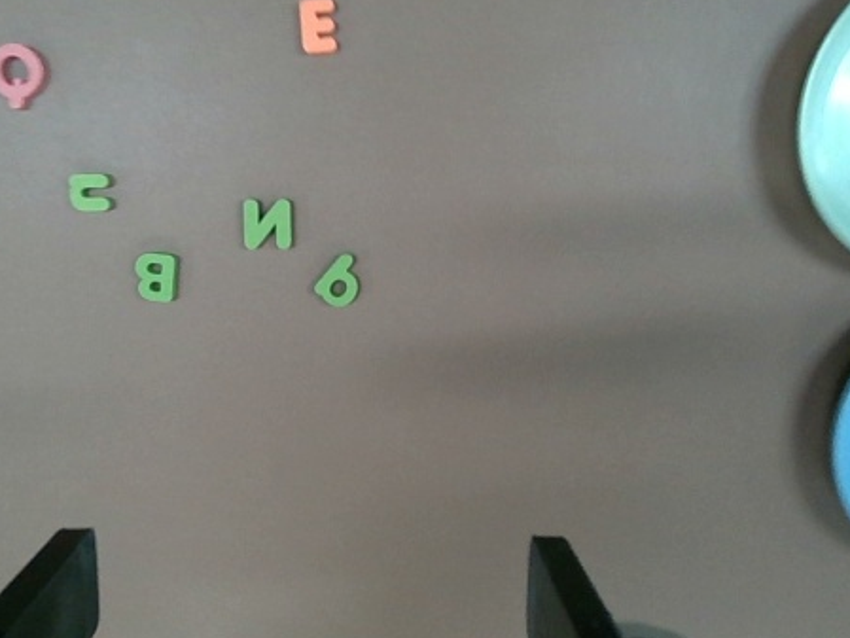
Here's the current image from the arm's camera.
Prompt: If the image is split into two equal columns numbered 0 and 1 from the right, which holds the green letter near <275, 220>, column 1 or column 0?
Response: column 1

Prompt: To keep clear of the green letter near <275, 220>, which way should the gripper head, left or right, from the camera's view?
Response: right

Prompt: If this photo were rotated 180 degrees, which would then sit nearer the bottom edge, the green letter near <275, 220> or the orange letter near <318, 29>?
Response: the orange letter

